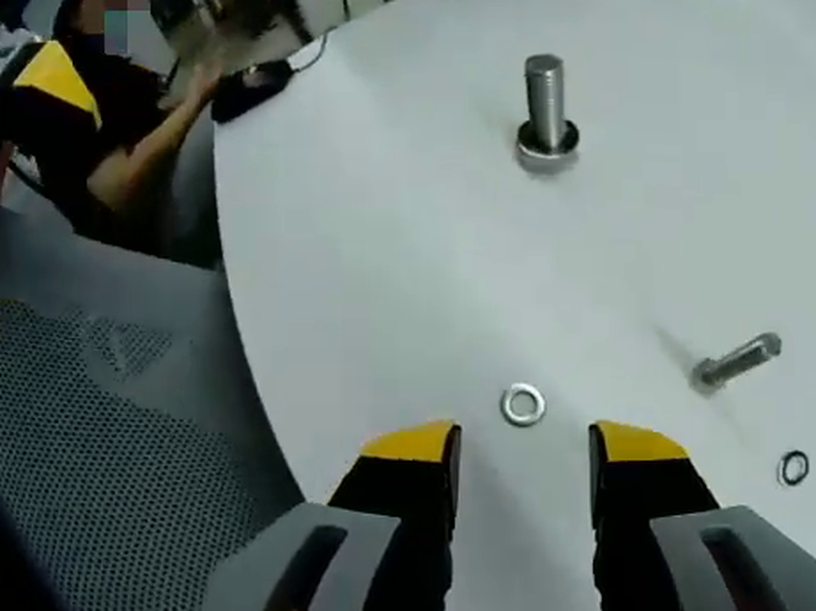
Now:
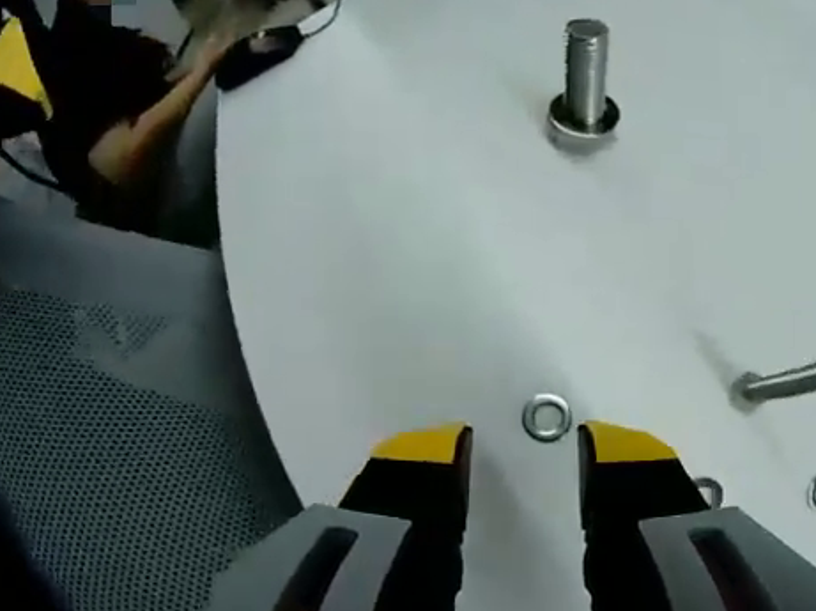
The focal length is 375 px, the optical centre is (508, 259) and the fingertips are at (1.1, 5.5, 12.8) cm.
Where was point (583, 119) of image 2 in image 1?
[546, 142]
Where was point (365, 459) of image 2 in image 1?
[355, 458]
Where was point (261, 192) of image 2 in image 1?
[259, 217]
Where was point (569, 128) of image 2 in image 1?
[533, 151]
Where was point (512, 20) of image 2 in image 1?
[485, 52]
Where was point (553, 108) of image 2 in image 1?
[520, 134]
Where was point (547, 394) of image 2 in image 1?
[521, 383]
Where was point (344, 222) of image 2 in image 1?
[336, 243]
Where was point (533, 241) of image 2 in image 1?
[504, 253]
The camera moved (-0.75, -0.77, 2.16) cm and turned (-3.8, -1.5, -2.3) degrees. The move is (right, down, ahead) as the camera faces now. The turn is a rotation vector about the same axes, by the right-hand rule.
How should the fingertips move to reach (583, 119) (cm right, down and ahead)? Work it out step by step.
Match in image 1: (546, 142)
Lens distortion: too large to triangulate
Depth ≈ 17.0 cm
Right of the camera ≈ 3.6 cm
Down from the camera ≈ -6.8 cm
Offset = (right, down, depth) − fingertips = (3.6, -6.8, 17.0) − (1.1, 5.5, 12.8) = (2.5, -12.3, 4.2) cm
Between the fingers? no
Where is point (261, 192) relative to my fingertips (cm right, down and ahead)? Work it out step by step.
Match in image 1: (259, 217)
Lens distortion: too large to triangulate
Depth ≈ 20.7 cm
Right of the camera ≈ -16.5 cm
Down from the camera ≈ -4.5 cm
Offset = (right, down, depth) − fingertips = (-16.5, -4.5, 20.7) − (1.1, 5.5, 12.8) = (-17.6, -10.0, 7.9) cm
Between the fingers? no
